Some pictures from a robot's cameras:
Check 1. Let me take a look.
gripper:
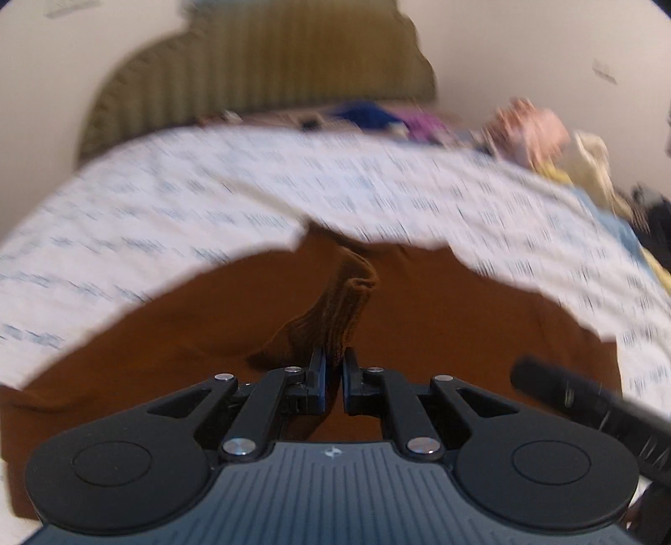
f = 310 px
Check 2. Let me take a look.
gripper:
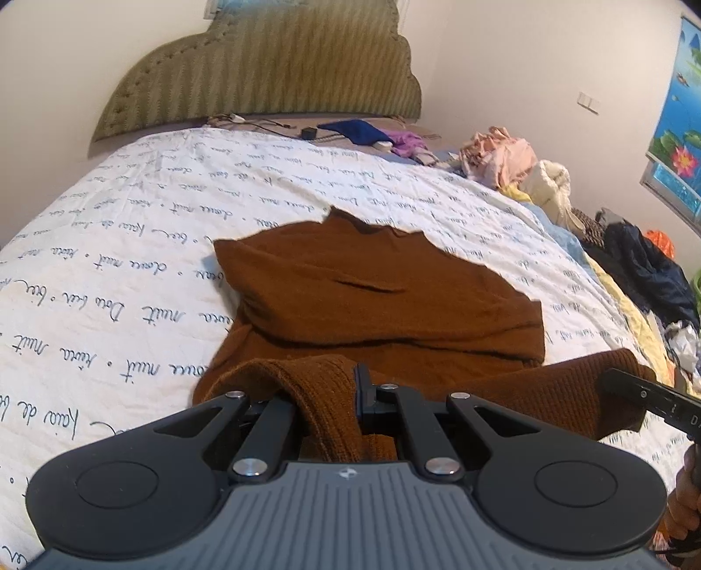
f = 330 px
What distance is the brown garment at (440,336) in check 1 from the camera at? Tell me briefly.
Estimated at 9.2 inches.
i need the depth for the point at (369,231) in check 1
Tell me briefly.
The camera is 13.7 inches from the point at (369,231) in check 1.
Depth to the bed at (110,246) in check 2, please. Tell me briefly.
Depth: 12.3 inches.
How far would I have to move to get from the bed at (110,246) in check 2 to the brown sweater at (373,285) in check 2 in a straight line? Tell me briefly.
It comes to 12.7 inches.
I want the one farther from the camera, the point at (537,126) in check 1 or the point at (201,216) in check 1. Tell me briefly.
The point at (537,126) in check 1 is the more distant one.
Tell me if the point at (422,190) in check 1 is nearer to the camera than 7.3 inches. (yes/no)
No.
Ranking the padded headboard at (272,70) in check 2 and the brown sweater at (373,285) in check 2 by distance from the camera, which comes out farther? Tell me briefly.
Looks like the padded headboard.
